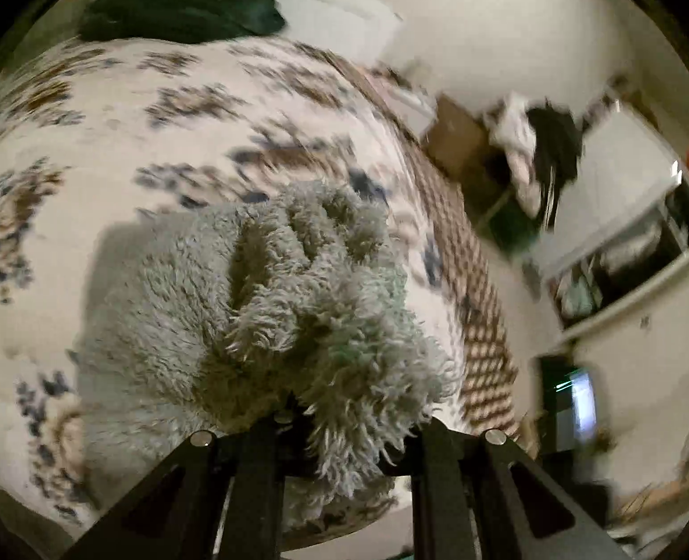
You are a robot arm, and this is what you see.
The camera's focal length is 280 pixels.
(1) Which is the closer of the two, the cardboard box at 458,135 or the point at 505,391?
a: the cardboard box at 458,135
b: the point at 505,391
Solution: b
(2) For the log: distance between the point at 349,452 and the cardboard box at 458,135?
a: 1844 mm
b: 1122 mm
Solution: a
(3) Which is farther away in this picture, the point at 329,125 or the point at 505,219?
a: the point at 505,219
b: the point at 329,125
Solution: a
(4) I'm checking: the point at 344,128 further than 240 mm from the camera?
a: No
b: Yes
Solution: b
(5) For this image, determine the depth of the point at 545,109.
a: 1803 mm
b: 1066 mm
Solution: b
